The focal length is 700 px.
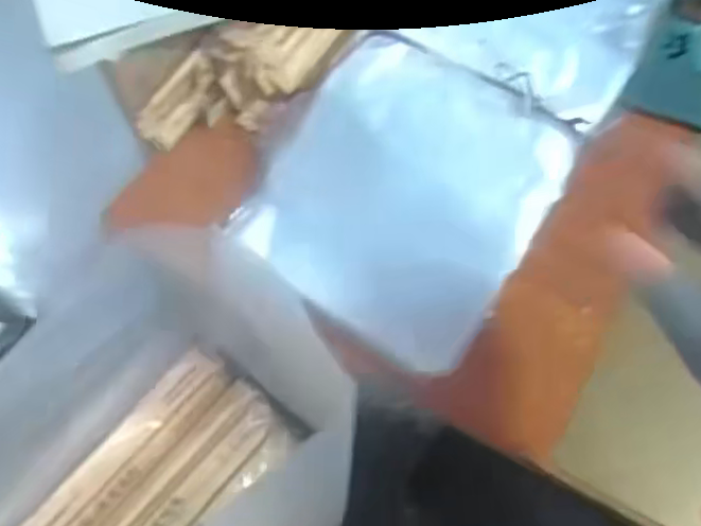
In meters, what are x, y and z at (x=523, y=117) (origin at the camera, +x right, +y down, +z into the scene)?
(0.130, -0.109, 0.516)

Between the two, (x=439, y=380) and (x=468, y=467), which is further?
(x=468, y=467)

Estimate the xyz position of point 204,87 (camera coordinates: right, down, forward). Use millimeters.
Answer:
(-117, -141, 567)

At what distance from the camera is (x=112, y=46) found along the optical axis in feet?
1.60

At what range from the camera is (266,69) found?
56.9 cm

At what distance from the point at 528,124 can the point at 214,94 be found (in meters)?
0.26

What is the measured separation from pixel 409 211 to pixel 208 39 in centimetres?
20.6

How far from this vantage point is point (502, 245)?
19.39 inches

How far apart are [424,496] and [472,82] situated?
0.36 metres

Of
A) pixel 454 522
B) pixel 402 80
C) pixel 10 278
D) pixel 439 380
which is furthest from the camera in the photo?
pixel 10 278

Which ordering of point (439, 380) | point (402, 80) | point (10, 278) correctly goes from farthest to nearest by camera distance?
point (10, 278)
point (402, 80)
point (439, 380)

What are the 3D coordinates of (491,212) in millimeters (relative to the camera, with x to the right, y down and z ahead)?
(101, -36, 494)

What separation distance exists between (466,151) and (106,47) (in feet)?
0.85

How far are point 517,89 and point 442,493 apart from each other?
35.3cm

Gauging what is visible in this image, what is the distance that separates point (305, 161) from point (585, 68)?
0.755 ft

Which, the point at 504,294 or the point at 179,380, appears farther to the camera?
the point at 179,380

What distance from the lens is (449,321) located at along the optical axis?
491mm

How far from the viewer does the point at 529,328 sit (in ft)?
1.61

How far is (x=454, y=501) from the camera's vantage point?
0.61m

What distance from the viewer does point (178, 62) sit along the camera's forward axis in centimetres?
53.9

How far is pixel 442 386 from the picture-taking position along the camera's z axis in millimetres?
480

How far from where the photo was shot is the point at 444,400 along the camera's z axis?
0.48 metres

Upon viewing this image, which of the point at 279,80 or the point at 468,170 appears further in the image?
the point at 279,80
